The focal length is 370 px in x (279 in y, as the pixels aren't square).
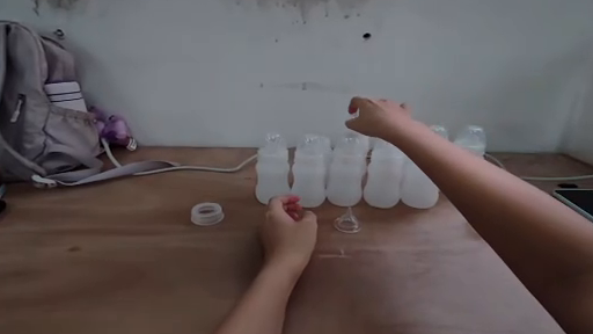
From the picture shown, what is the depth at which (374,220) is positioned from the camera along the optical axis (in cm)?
52.8

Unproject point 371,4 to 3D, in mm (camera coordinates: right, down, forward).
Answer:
(131, -367, 588)

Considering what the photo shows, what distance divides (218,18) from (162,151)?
35.3 centimetres

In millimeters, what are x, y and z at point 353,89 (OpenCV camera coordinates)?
(108, -195, 686)

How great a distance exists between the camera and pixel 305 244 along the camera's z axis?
405 millimetres

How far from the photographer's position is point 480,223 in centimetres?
31.1

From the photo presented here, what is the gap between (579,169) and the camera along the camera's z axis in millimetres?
732

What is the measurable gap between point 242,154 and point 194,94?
0.604 feet

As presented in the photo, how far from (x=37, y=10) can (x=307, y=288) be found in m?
0.74

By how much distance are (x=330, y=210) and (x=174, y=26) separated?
49.2cm

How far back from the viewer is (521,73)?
0.68 meters

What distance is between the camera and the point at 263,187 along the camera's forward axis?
0.54m

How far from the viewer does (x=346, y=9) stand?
0.59 meters

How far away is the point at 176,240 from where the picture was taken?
472mm

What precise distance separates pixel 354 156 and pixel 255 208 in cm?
17.1

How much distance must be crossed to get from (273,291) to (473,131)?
15.77 inches

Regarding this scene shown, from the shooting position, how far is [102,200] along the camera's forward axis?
0.55 metres

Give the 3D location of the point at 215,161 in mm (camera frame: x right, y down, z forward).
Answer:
(-150, -15, 675)
